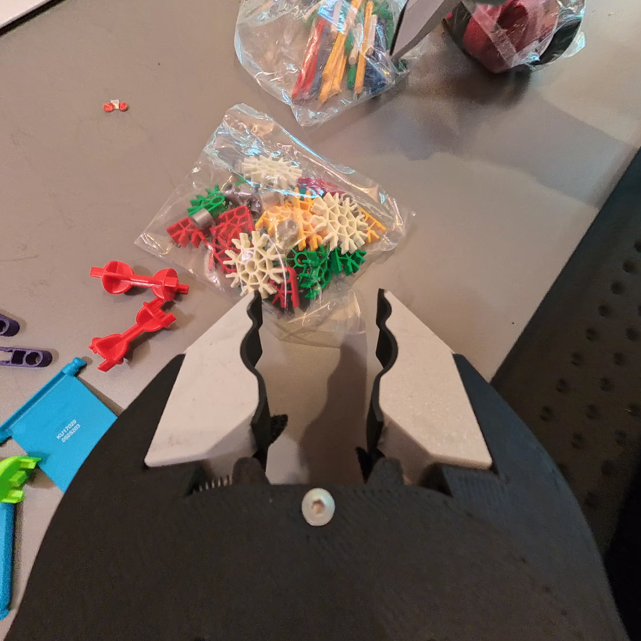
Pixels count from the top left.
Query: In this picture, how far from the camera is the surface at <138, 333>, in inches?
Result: 5.7 in
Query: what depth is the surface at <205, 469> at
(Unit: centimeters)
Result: 6.2 cm
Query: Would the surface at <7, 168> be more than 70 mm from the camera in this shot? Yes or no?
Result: yes
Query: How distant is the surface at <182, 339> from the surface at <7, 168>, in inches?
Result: 5.9 in
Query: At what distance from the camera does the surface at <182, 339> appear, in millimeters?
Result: 159 mm
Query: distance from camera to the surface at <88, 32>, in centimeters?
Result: 18.8 cm
